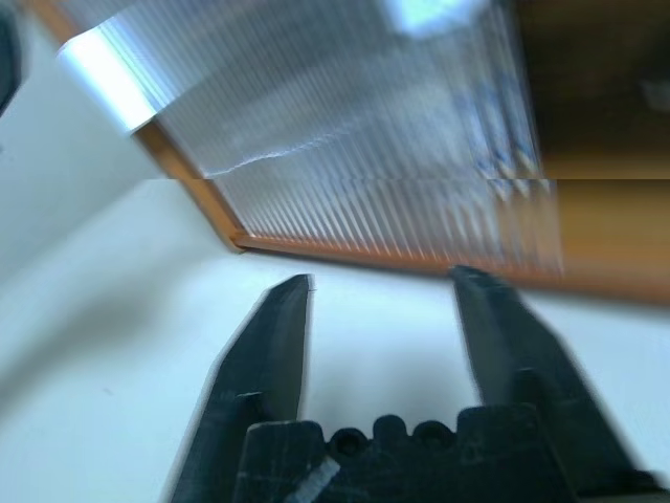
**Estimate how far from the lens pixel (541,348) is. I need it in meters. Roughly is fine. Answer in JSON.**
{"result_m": 0.07}

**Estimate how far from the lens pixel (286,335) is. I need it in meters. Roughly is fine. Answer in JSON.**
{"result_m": 0.08}

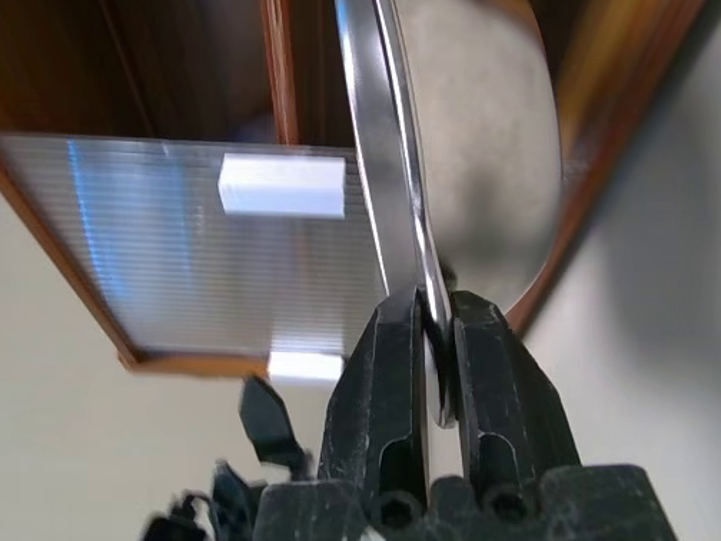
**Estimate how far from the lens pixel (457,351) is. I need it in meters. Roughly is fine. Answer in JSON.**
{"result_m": 0.09}

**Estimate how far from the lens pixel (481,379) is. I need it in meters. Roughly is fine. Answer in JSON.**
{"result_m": 0.08}

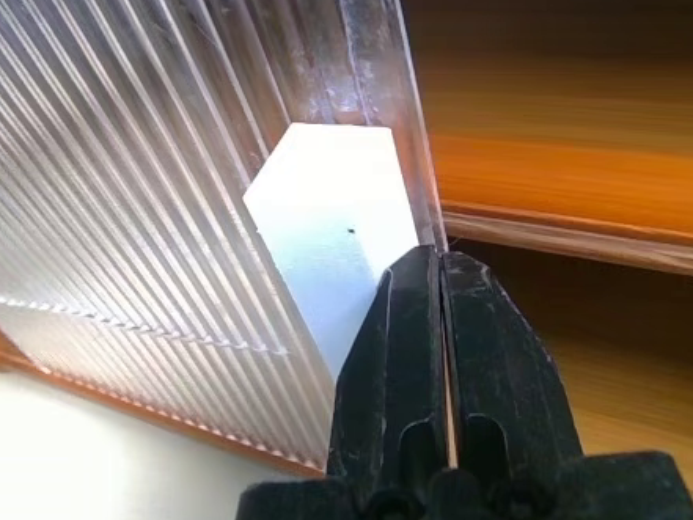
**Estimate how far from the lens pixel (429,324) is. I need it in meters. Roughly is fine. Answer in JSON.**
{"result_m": 0.08}

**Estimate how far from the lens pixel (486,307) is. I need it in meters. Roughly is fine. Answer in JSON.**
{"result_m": 0.09}

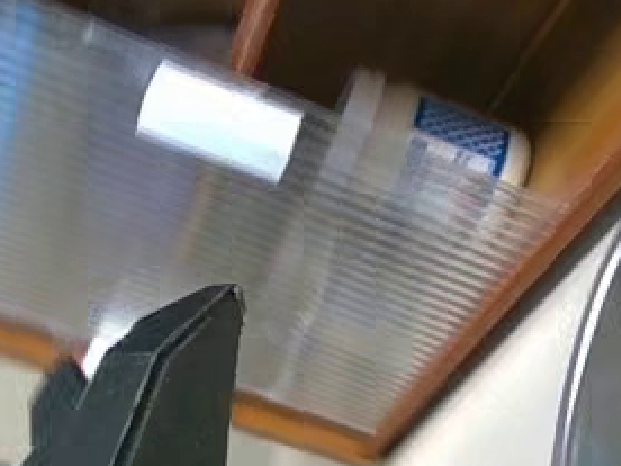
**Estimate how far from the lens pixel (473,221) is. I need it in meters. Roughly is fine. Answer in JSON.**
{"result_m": 0.40}

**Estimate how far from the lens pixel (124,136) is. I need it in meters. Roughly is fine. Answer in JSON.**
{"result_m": 0.38}

